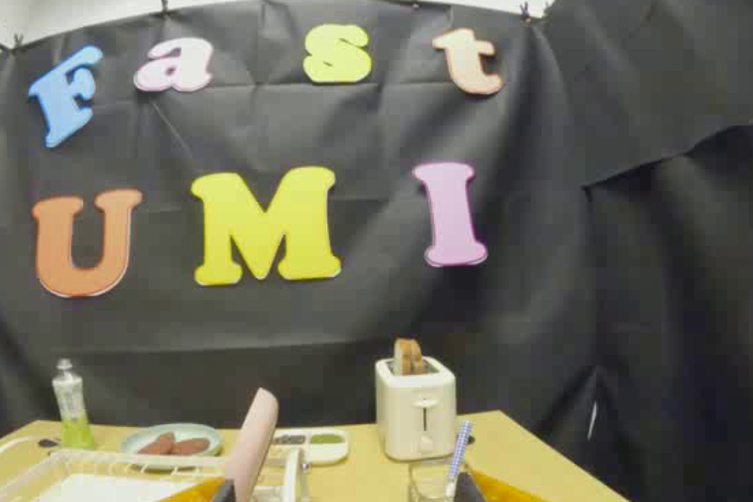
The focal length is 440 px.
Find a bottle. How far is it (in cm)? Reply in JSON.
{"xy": [70, 386], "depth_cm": 73.9}
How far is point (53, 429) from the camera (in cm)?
89.8
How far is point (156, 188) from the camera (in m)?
1.017
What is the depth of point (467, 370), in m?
1.090
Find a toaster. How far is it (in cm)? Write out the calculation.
Location: (416, 397)
Edges: (377, 410), (456, 405)
Size in the image = sqrt((456 - 377)**2 + (410 - 405)**2) = 79 px
True size ~ 13.6 cm
Depth = focal length * true size / size in the image = 440 * 13.6 / 79 = 75.7 cm
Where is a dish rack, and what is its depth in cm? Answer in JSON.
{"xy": [82, 489], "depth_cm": 54.5}
